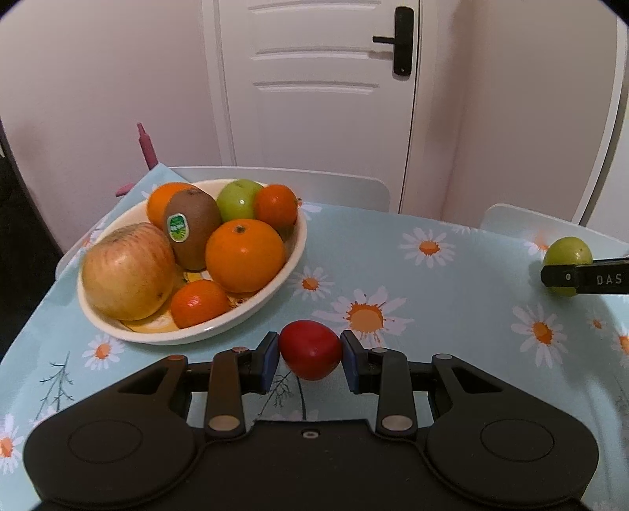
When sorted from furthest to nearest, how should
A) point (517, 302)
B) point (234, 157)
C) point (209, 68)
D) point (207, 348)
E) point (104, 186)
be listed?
point (234, 157) → point (209, 68) → point (104, 186) → point (517, 302) → point (207, 348)

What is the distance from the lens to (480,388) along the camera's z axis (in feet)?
0.253

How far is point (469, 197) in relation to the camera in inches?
32.07

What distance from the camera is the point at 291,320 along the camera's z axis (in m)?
0.203

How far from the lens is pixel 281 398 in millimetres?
161

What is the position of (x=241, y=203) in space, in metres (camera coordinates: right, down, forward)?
(-0.055, -0.056, 0.226)

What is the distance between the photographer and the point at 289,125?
108.5cm

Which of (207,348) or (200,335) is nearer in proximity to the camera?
(200,335)

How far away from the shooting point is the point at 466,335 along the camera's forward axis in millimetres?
187

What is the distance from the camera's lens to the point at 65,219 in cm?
54.3

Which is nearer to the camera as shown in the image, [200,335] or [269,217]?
[200,335]

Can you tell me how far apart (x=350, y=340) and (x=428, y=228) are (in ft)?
0.627

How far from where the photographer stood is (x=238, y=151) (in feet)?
3.998

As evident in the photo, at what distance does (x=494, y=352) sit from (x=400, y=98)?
1.024 m

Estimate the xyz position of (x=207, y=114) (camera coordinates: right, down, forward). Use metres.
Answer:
(-0.436, -0.669, 1.057)

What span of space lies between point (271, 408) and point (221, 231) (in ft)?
0.397

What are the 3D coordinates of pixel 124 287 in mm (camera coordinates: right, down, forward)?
(-116, 9, 156)

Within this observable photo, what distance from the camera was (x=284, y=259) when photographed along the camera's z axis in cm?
20.7

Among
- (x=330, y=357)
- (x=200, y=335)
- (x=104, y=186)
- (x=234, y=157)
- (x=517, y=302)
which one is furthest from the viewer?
(x=234, y=157)

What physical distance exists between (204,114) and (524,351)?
127.1 centimetres

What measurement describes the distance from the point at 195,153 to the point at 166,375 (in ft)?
3.897

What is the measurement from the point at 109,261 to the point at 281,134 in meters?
1.123
